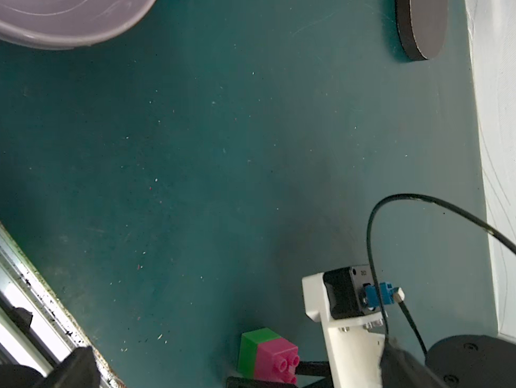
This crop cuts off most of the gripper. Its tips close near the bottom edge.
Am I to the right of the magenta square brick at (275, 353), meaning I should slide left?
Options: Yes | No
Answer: No
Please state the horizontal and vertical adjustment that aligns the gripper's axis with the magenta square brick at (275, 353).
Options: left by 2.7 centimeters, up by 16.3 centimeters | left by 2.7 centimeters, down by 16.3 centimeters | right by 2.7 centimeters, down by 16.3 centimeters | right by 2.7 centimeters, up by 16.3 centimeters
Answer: right by 2.7 centimeters, down by 16.3 centimeters
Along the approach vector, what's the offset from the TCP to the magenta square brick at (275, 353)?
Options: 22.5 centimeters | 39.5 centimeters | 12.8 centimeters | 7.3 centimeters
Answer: 12.8 centimeters
